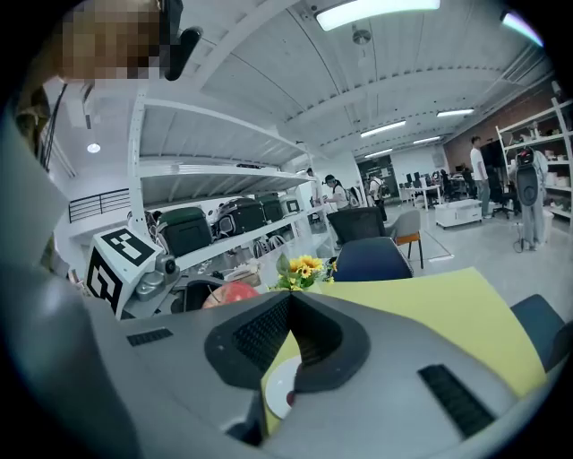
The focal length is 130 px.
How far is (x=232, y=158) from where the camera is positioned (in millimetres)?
1429

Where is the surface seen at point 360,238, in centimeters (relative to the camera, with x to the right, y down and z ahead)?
(62.6, 11.1, 111.8)

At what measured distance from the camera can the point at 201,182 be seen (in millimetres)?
801

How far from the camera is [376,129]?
259.0 cm

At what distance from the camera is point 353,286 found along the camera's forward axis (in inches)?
18.19

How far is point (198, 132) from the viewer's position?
30.55 inches

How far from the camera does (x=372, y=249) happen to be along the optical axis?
0.687 m

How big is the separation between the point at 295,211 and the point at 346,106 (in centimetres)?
258.3

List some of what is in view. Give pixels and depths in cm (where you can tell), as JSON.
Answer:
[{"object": "plate", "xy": [278, 387]}, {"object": "apple", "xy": [235, 294], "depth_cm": 13.0}]

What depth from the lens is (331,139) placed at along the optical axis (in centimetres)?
370.6

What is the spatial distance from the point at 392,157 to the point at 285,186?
534.3 centimetres

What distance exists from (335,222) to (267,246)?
55.98 inches

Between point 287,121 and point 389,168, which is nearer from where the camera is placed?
point 287,121

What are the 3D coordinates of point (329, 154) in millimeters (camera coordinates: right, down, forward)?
(1561, -2771, 4808)

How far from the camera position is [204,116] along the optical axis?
25.15 inches

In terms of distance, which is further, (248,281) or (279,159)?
(279,159)

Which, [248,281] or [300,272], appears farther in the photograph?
[248,281]

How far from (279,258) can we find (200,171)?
60.7 centimetres
